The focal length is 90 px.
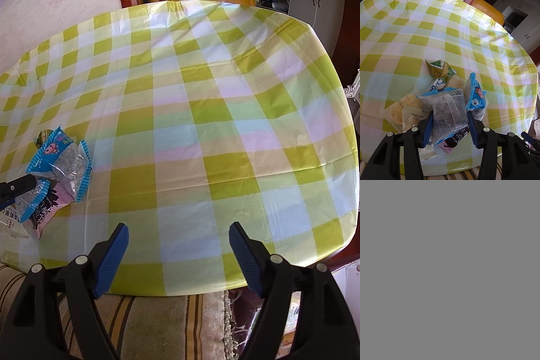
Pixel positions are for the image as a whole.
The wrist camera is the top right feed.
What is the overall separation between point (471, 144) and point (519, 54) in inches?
20.45

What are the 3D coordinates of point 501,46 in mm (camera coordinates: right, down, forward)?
(287, -249, 368)

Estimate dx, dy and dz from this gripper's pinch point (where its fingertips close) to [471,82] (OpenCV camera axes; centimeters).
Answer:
(3.7, -5.2, 1.8)

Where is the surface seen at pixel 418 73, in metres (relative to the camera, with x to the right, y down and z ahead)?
(-0.067, -0.035, 0.170)

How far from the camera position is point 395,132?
0.348 feet

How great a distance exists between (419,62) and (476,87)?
0.136 m

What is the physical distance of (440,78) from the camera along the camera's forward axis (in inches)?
6.90

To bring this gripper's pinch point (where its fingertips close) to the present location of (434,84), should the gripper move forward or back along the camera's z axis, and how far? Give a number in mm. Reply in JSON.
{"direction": "forward", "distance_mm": 27}

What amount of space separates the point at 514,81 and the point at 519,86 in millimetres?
36

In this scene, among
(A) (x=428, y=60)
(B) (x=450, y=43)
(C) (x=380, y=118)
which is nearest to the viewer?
(C) (x=380, y=118)

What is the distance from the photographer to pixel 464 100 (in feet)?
0.412

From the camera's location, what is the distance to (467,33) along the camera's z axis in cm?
32.8

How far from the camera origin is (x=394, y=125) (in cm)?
9.9

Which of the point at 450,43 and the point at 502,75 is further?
the point at 502,75

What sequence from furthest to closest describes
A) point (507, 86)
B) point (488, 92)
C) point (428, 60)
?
point (507, 86) → point (488, 92) → point (428, 60)

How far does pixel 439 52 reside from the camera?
225mm

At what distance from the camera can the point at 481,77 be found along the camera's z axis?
9.76 inches

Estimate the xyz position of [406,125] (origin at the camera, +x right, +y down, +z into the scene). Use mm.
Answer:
(-60, 48, 98)

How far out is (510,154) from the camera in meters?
0.039

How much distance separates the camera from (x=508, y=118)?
0.734 feet

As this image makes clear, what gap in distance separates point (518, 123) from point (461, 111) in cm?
30.4

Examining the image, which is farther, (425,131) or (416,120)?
(416,120)

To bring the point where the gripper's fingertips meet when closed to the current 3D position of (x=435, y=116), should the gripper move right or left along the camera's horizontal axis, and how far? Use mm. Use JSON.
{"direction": "left", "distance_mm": 20}

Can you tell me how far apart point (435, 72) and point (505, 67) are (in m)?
0.358

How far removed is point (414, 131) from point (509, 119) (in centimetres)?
29.2

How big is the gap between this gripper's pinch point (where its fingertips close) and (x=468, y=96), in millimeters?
39

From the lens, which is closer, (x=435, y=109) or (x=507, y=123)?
(x=435, y=109)
